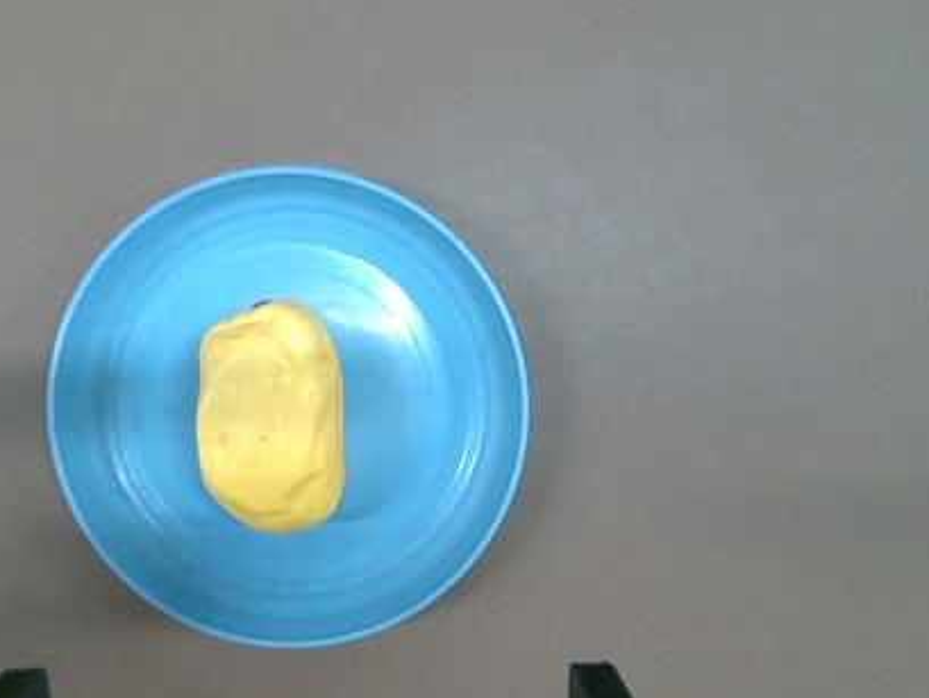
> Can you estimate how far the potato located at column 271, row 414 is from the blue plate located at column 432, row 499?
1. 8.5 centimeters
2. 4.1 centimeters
1. 8.5 centimeters
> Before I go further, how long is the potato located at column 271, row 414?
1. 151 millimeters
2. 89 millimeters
2. 89 millimeters
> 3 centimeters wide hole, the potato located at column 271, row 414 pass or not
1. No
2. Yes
1. No
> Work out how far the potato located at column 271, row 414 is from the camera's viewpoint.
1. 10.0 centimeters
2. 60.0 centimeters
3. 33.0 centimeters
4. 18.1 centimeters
3. 33.0 centimeters
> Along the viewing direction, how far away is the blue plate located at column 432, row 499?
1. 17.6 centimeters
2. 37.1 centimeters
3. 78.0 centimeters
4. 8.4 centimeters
2. 37.1 centimeters
